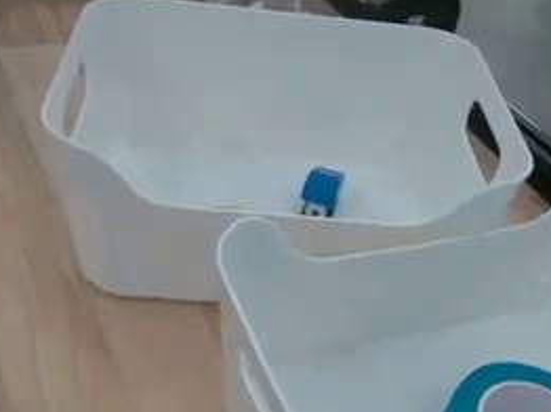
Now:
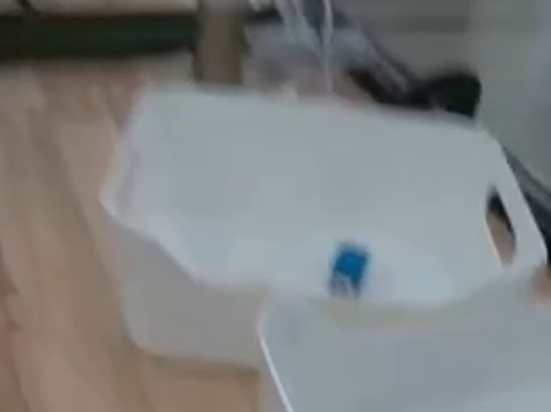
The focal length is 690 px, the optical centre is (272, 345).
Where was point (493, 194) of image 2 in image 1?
[475, 110]
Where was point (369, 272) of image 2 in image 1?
[342, 196]
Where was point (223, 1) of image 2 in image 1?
out of view
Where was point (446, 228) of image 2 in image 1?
[425, 148]
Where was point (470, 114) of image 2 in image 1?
[450, 29]
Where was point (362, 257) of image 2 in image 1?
[336, 181]
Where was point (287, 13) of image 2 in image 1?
out of view
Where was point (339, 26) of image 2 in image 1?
out of view
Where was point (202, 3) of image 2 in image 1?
out of view
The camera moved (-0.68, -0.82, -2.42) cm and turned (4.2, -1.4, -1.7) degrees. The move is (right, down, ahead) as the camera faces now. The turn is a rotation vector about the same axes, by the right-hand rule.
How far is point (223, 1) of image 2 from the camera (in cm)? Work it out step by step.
In image 1: out of view, so can't triangulate
Depth ≈ 49.6 cm
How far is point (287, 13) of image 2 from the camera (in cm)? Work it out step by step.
In image 1: out of view, so can't triangulate
Depth ≈ 63.3 cm
